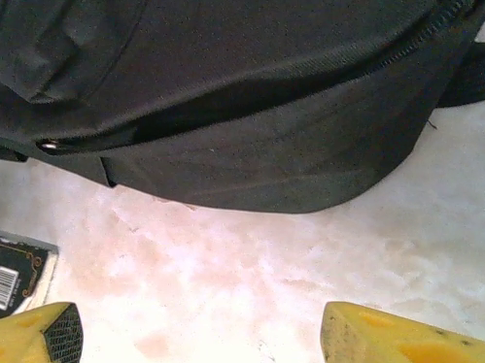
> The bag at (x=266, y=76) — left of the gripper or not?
no
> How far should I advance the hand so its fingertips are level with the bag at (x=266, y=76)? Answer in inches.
3.7
